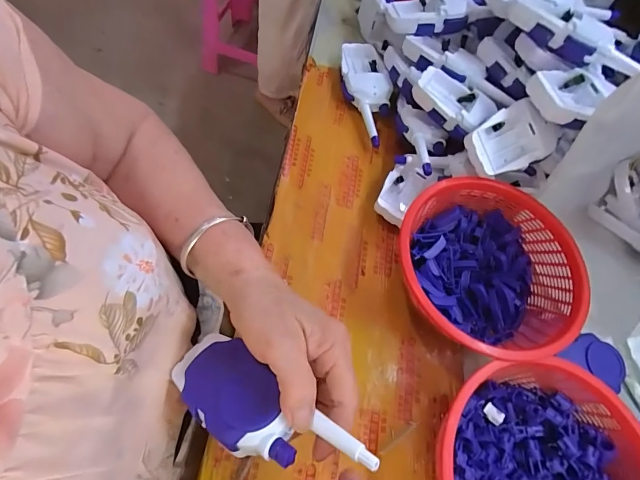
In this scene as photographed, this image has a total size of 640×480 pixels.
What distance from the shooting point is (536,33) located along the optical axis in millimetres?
381

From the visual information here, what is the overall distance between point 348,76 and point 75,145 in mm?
353

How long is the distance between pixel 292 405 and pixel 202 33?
61.91 inches

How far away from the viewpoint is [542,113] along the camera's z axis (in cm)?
36.6

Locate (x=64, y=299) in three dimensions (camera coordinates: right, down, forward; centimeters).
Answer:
(-13.1, 3.0, 18.9)

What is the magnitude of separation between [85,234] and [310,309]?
143 millimetres

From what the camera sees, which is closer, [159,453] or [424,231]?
[159,453]

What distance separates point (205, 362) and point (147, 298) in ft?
0.243

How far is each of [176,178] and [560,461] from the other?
407mm

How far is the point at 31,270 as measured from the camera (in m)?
0.178

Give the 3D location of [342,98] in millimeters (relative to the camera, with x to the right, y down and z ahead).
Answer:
(32, -196, 506)

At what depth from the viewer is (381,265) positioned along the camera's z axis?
1.360 feet

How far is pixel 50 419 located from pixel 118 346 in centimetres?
4.5

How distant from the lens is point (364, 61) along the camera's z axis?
523 mm

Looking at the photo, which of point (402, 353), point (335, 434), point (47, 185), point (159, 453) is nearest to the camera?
point (47, 185)

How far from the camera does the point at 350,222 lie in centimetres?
43.1

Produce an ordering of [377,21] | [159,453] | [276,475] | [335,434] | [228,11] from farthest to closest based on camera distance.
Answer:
[228,11] → [377,21] → [276,475] → [159,453] → [335,434]

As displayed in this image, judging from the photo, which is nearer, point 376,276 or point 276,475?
point 276,475

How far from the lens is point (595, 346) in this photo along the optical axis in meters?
0.381

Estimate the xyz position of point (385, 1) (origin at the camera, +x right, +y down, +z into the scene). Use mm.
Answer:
(91, -330, 502)

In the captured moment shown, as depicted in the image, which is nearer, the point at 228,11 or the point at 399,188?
the point at 399,188

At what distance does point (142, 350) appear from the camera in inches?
9.55

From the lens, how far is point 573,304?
34.1 centimetres
